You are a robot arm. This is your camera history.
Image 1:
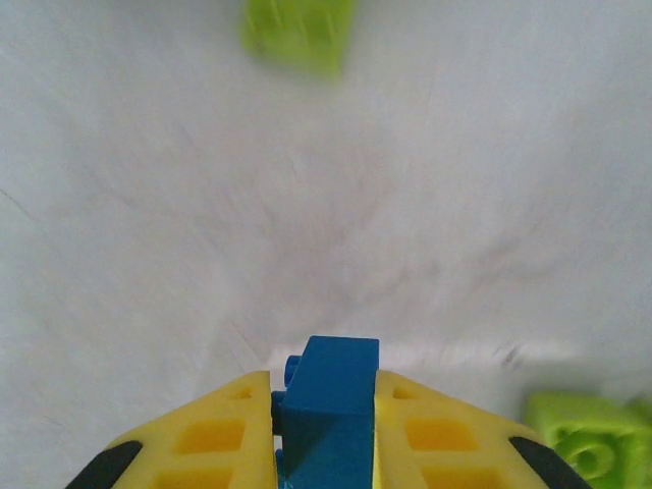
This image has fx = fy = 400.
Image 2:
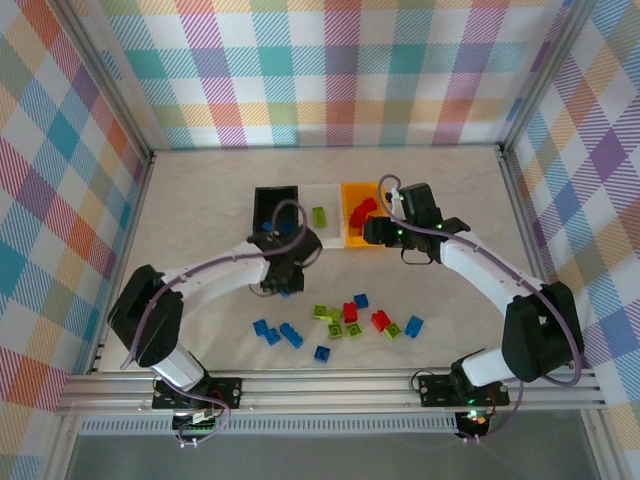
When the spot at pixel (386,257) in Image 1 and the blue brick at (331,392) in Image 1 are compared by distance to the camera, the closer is the blue brick at (331,392) in Image 1.
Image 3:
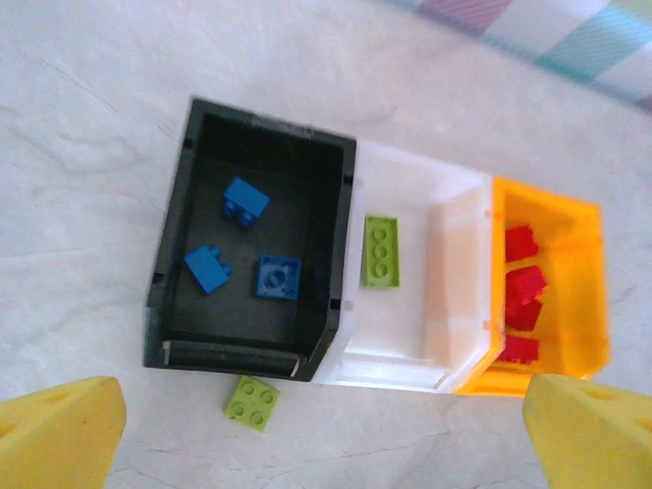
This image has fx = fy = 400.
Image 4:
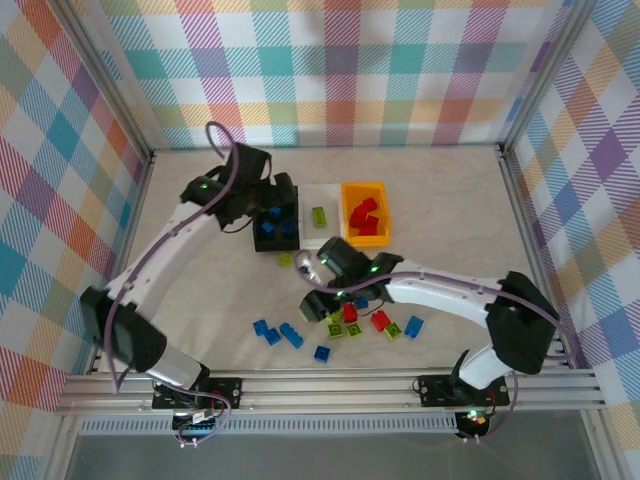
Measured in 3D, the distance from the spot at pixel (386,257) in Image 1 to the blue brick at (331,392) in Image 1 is 71 millimetres.
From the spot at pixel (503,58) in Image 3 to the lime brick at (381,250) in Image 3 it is 300 millimetres.
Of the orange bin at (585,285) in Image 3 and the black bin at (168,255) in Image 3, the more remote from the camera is the orange bin.
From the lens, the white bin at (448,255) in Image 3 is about 352 millimetres away.
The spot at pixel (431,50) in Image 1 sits 133 millimetres from the camera.
